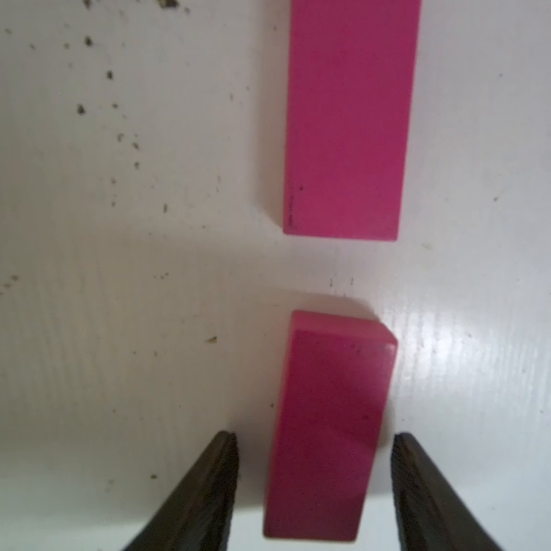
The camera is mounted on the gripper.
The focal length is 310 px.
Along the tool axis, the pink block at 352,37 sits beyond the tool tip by 2.0 cm.
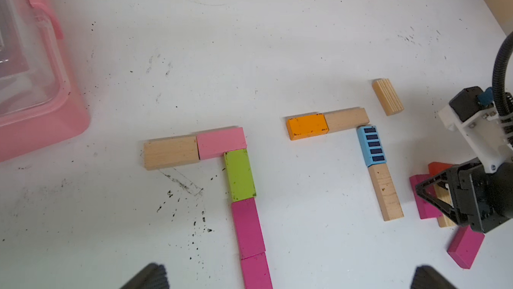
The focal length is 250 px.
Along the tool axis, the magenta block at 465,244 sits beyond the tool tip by 19.2 cm.
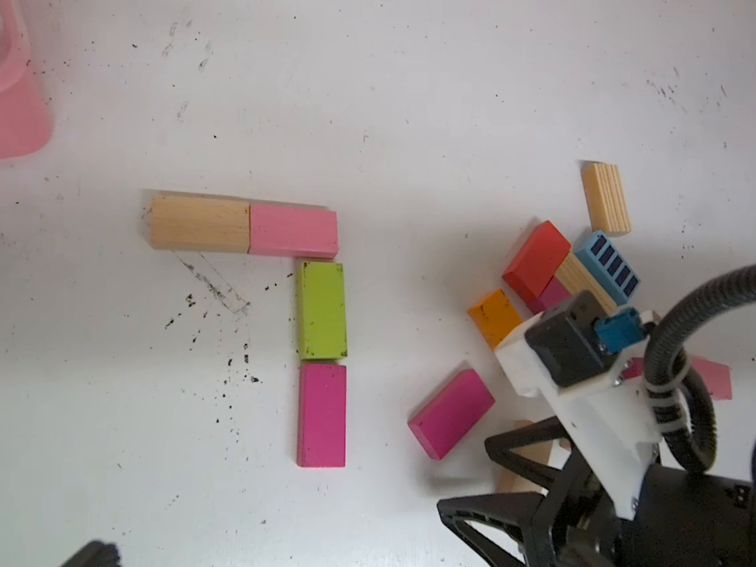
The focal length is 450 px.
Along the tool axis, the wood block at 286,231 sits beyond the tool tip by 22.5 cm.
